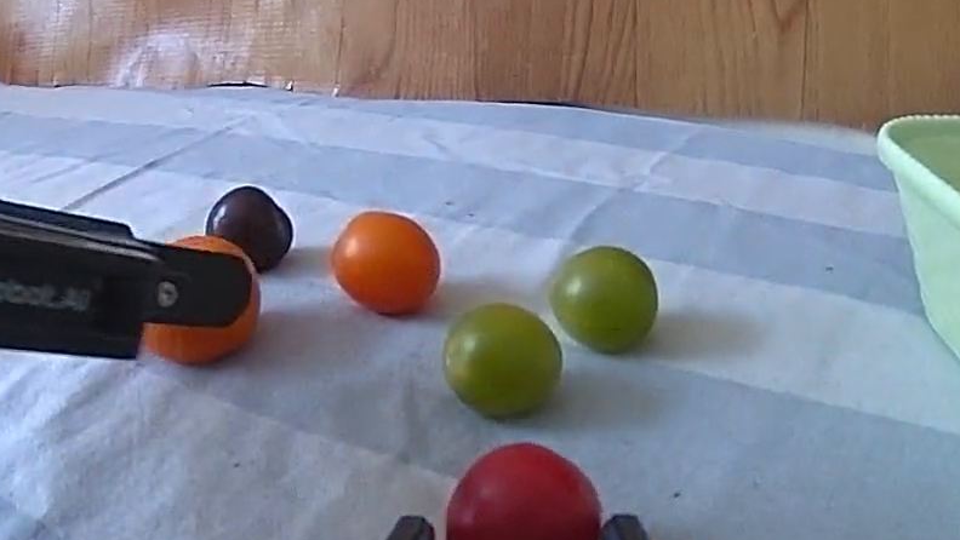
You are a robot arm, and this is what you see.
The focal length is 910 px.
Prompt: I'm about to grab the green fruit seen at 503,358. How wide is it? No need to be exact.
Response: Around 28 millimeters, I'd say.

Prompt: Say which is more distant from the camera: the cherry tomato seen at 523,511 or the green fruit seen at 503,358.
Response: The green fruit is the more distant one.

